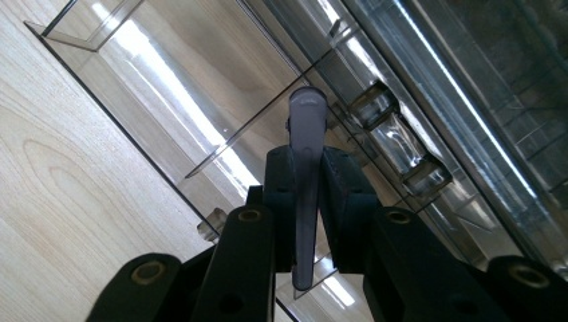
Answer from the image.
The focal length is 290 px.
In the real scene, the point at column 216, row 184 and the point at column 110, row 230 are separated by 7 centimetres, point to point.
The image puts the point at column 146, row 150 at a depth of 17 centimetres.
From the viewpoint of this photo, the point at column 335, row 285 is 18 centimetres away.
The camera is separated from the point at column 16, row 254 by 18 centimetres.
